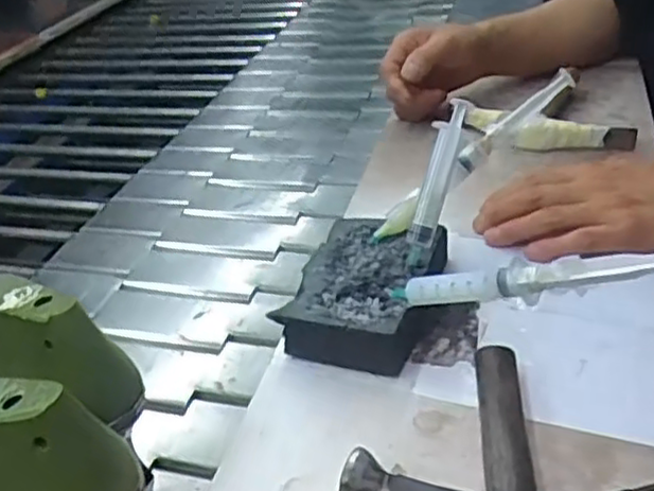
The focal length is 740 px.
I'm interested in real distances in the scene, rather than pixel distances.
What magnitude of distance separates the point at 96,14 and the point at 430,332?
1.366m

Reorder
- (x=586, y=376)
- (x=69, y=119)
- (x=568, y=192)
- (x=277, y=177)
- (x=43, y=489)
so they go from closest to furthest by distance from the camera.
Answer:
(x=43, y=489) → (x=586, y=376) → (x=568, y=192) → (x=277, y=177) → (x=69, y=119)

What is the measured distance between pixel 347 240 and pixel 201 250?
21.9 centimetres

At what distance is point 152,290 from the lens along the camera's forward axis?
2.141 ft

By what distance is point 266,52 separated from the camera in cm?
120.8

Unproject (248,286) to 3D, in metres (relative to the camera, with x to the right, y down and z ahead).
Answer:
(-0.068, 0.036, 0.637)

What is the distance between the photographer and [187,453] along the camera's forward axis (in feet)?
1.592

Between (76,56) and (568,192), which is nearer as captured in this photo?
(568,192)

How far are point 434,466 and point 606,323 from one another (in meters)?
0.161

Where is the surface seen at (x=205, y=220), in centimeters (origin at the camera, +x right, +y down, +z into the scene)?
(-12.5, -2.6, 74.8)

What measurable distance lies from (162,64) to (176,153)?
15.88 inches

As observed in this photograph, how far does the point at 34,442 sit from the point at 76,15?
1444mm

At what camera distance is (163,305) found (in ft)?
2.053

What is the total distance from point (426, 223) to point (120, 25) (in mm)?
1178

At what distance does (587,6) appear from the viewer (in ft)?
2.653

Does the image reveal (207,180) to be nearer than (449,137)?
No

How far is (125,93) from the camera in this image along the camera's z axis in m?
1.114

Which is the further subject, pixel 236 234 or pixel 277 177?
pixel 277 177

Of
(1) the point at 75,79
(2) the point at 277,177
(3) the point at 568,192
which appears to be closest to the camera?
(3) the point at 568,192

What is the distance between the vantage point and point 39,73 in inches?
48.71

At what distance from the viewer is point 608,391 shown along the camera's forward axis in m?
0.435

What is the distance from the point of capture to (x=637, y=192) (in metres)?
0.537

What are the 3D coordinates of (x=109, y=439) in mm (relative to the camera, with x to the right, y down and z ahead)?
(-107, 96, 361)
